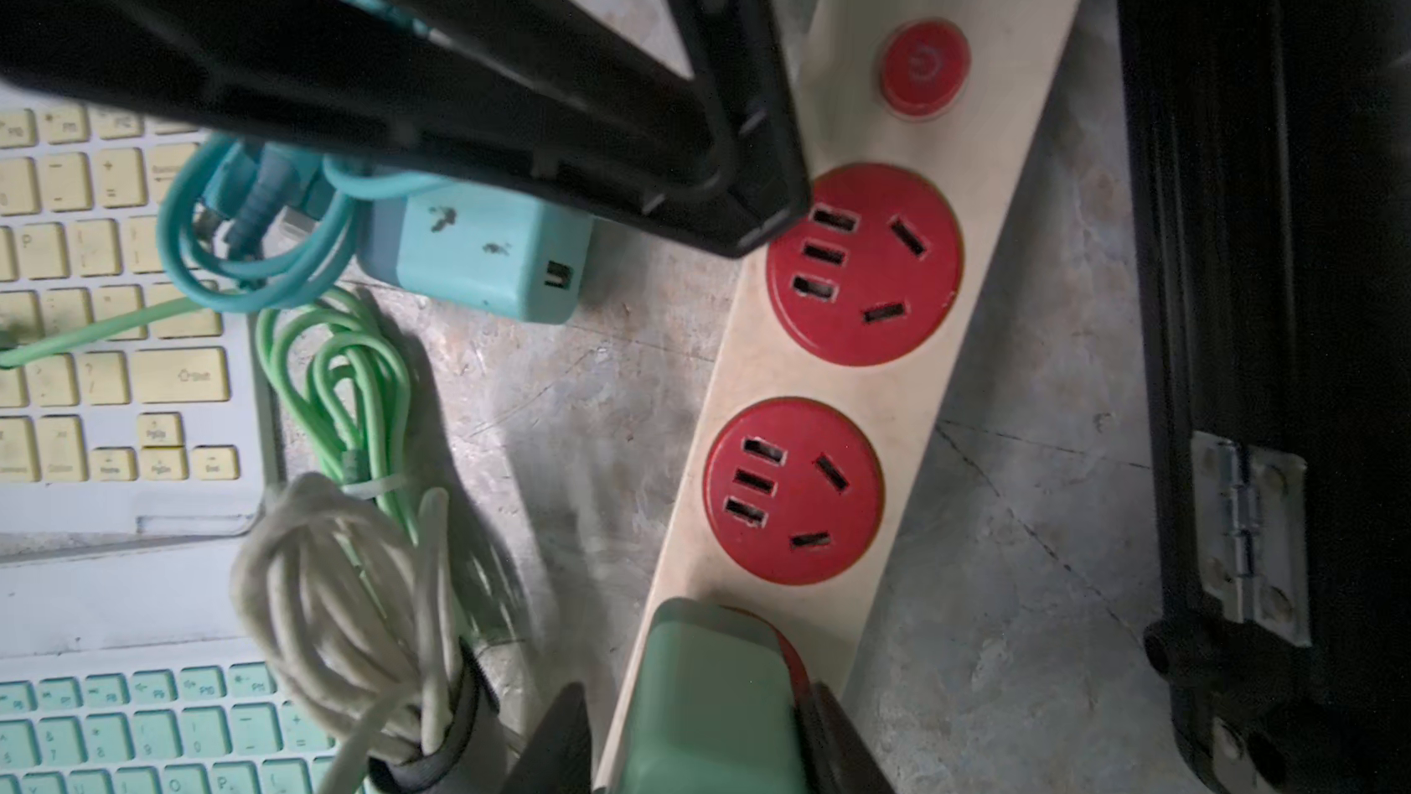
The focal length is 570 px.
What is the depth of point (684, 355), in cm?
14.8
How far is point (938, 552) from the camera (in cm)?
14.7
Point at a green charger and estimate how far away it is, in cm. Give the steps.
Position in the image: (708, 737)
Opposite edges: (623, 750), (807, 780)
Size in pixels = sqrt((807 - 623)^2 + (780 - 750)^2) = 186 px
Real size: about 2.5 cm
Depth = focal length * real size / size in pixels = 570 * 2.5 / 186 = 7.7 cm
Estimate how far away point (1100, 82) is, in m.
0.13
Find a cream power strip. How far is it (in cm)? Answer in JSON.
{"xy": [952, 12], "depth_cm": 10.8}
